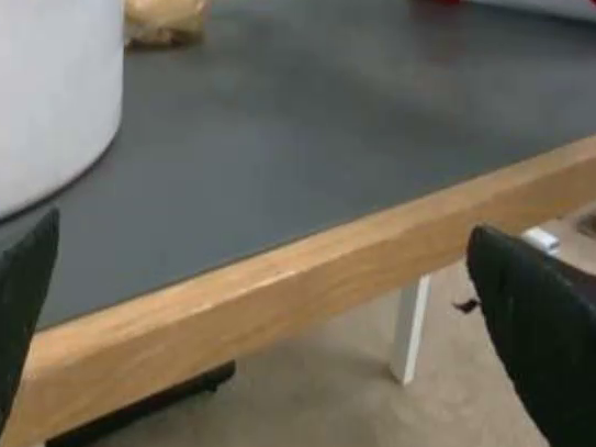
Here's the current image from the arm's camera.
[INFO] camera-to-point at x=438, y=299 distance: 1.51 metres
[INFO] straight-line distance the point at x=438, y=299 to the point at x=214, y=402: 0.66 metres
[INFO] distance from the point at x=566, y=140 to the point at x=74, y=388: 0.25 metres
[INFO] the point at x=281, y=428 ↔ the point at x=450, y=328 distance: 0.52 metres
[INFO] the point at x=426, y=321 depth (from camera): 1.45 metres
[INFO] depth to the point at x=74, y=388: 0.16 metres
[INFO] the point at x=566, y=140 z distance from camera: 0.29 metres
